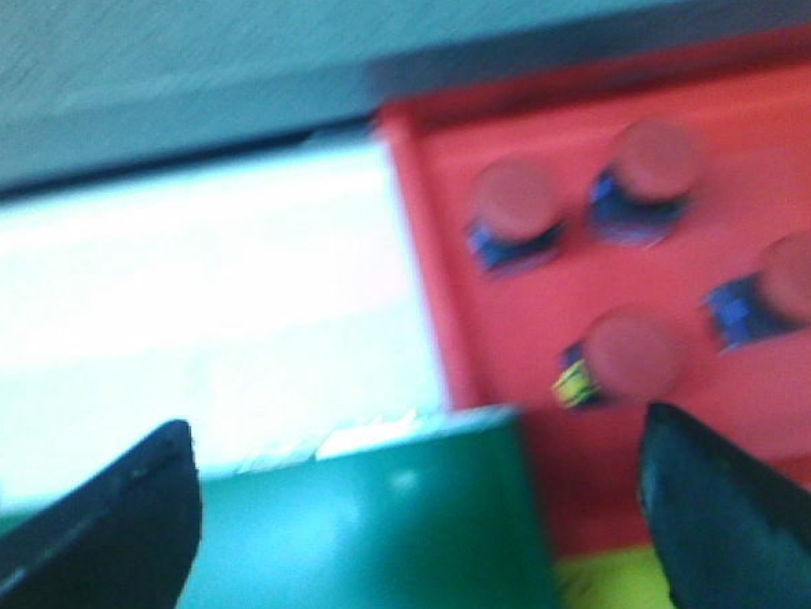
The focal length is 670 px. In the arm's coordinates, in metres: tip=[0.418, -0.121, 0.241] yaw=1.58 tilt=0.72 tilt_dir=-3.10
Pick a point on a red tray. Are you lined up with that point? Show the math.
Red tray: at (742, 229)
Going straight down, the gripper lands at: (441, 500)
Offset right in the image ≈ 0.158 m
Offset up in the image ≈ 0.132 m
Image right, in the arm's axes = (cos(yaw), sin(yaw)) = (cos(1.58), sin(1.58)) = (-0.009, 1.000)
Image up, in the arm's axes = (-sin(yaw), cos(yaw)) = (-1.000, -0.009)
Move = offset right · image right + offset up · image up = 0.158 · (-0.009, 1.000) + 0.132 · (-1.000, -0.009) = (-0.133, 0.157) m
Target = tip + move = (0.418, -0.121) + (-0.133, 0.157) = (0.285, 0.036) m
Distance to move = √((-0.133)² + 0.157²) = 0.206 m
Lined up (within 0.02 m)? 0.206 ≥ 0.02, so no
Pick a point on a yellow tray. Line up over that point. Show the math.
Yellow tray: at (613, 586)
Going straight down, the gripper lands at: (441, 500)
Offset right in the image ≈ 0.075 m
Offset up in the image ≈ -0.035 m
Image right, in the arm's axes = (cos(yaw), sin(yaw)) = (cos(1.58), sin(1.58)) = (-0.009, 1.000)
Image up, in the arm's axes = (-sin(yaw), cos(yaw)) = (-1.000, -0.009)
Move = offset right · image right + offset up · image up = 0.075 · (-0.009, 1.000) + (-0.035) · (-1.000, -0.009) = (0.034, 0.075) m
Target = tip + move = (0.418, -0.121) + (0.034, 0.075) = (0.452, -0.046) m
Distance to move = √(0.034² + 0.075²) = 0.082 m
Already lined up (within 0.02 m)? 0.082 ≥ 0.02, so no
